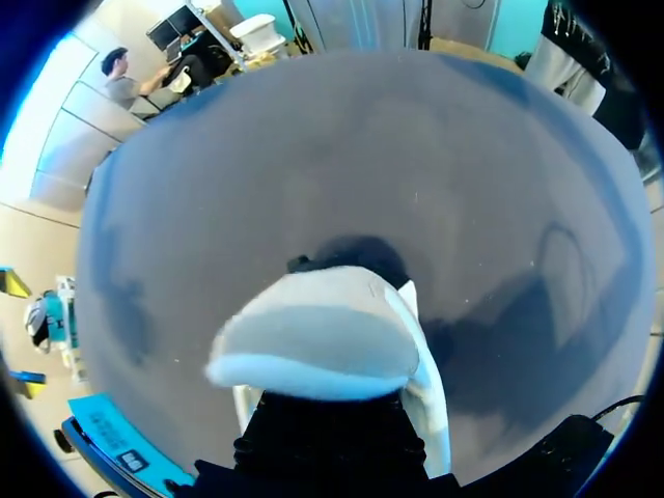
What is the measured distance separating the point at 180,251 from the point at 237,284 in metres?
0.09

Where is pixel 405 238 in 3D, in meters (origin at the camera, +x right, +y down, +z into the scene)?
(0.054, -0.011, 0.151)

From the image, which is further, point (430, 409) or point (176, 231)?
point (176, 231)

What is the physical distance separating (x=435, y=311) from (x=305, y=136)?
18.4cm

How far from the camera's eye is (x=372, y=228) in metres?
0.16

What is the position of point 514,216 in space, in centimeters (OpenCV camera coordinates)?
(15.3, -3.2, 13.4)

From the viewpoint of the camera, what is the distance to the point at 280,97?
0.20 meters

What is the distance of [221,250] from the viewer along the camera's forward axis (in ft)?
0.60

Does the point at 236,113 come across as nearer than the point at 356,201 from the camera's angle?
No

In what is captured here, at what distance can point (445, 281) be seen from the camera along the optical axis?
5.53 inches

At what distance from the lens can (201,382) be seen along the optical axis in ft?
0.55

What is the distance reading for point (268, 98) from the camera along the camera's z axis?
0.669 ft

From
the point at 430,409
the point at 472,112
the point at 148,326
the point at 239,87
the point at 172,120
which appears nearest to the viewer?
the point at 430,409

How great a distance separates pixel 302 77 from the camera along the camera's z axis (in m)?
0.20

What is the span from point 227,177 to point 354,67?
0.633 feet

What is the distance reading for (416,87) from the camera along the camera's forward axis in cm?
16.8

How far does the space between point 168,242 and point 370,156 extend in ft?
0.76

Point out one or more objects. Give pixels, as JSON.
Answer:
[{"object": "shoe", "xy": [323, 342]}]
